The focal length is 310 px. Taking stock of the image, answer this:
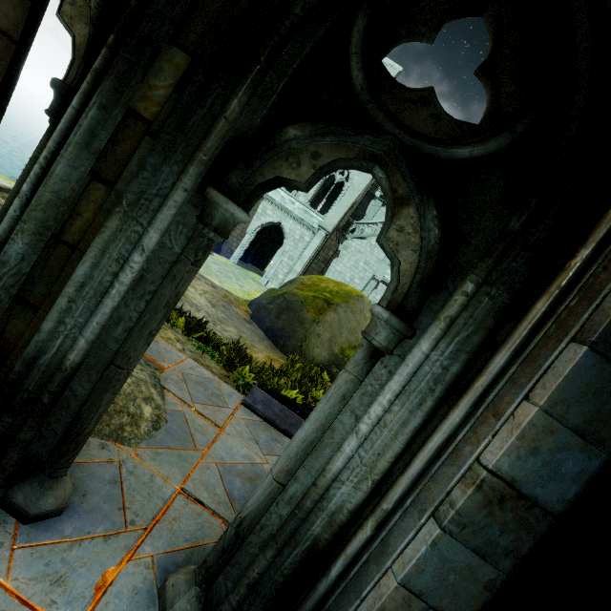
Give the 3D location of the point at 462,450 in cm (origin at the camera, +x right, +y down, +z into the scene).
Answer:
(71, 65, 138)

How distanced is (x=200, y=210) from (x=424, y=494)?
183 cm

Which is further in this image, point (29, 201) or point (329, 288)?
point (329, 288)

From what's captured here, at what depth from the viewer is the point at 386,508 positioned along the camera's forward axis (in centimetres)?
144

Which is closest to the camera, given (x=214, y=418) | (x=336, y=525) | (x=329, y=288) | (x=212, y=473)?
(x=336, y=525)

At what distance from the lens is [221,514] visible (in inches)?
105

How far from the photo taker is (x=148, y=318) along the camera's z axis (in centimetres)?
177

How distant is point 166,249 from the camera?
1738 mm

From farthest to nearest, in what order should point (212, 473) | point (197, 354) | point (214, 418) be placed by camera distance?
1. point (197, 354)
2. point (214, 418)
3. point (212, 473)

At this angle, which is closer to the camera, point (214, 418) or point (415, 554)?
point (415, 554)

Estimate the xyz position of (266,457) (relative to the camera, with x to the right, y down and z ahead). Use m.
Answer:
(-0.48, 1.89, 3.79)

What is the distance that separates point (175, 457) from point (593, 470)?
120 inches

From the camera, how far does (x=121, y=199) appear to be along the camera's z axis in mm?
1540

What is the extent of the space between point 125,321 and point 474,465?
1.93 meters

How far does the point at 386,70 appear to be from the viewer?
1.62 meters

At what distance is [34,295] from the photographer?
1.71 m

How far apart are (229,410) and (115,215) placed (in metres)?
3.25

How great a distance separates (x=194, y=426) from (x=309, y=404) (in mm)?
3182

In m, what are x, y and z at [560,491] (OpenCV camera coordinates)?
(1.04, 0.76, 1.24)

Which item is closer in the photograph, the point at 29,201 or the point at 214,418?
the point at 29,201

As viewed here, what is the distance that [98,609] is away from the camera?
1679mm

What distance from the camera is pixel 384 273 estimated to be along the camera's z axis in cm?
2419

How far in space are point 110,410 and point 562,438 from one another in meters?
3.30
